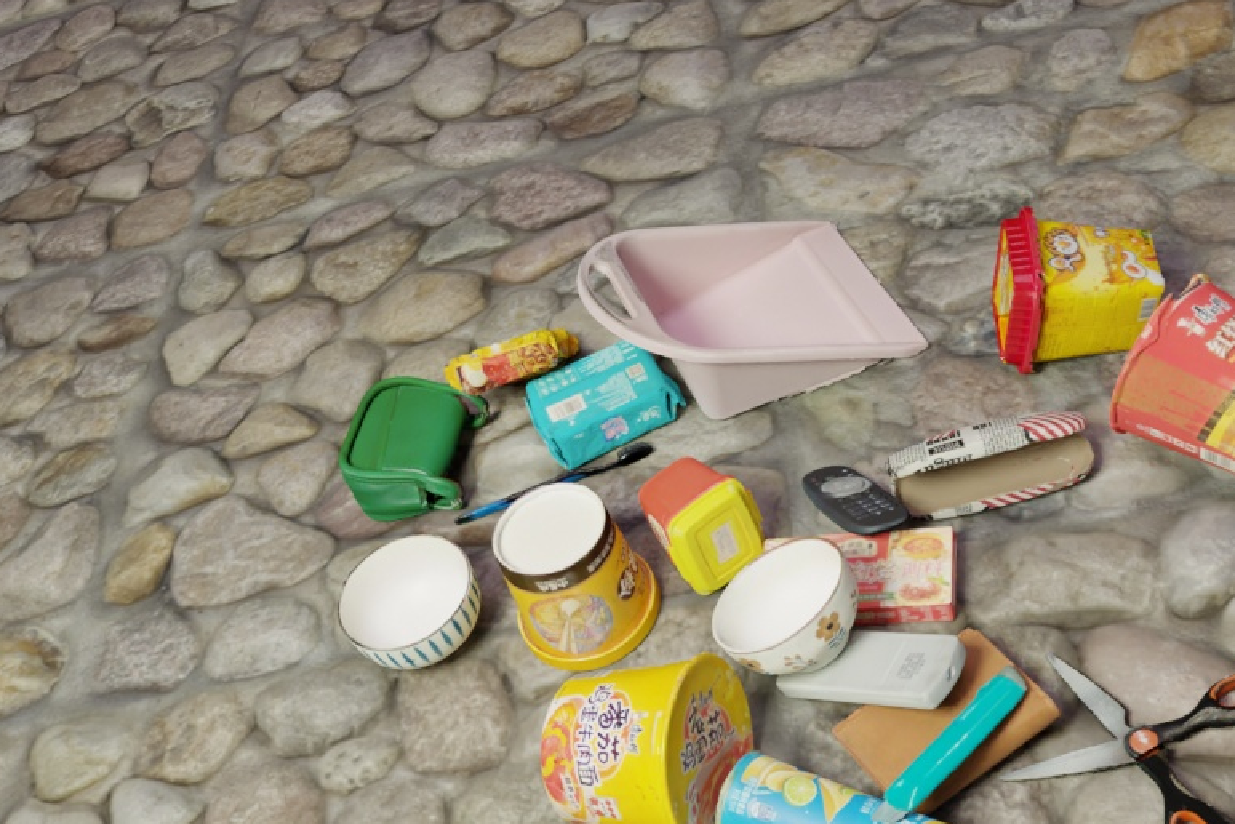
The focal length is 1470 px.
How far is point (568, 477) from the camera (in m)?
1.303
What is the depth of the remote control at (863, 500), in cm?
118.2
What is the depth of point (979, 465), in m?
1.128
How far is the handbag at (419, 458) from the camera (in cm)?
135.1
